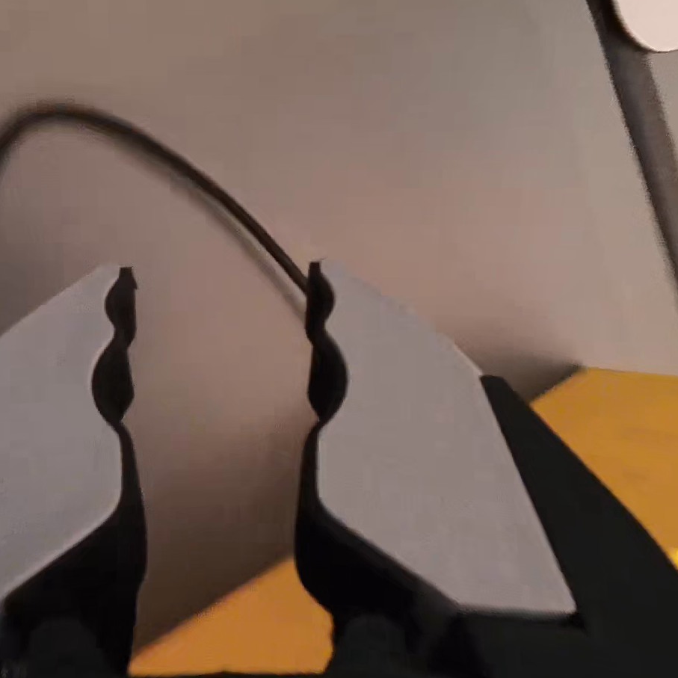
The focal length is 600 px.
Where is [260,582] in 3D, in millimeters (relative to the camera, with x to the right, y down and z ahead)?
(-33, 91, 233)

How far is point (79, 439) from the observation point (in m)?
0.08

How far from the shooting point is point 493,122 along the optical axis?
0.855ft

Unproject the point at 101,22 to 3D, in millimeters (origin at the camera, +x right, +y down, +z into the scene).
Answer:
(-79, -106, 182)

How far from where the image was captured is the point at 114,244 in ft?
0.64

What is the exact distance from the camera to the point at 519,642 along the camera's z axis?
6.7cm

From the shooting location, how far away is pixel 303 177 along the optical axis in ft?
0.73

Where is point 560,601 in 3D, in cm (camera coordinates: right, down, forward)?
(2.2, 2.7, 7.1)

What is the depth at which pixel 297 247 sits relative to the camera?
0.23m

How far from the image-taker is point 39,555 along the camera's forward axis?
64 mm

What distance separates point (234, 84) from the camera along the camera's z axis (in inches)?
8.12

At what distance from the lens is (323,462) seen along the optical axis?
8.2 cm
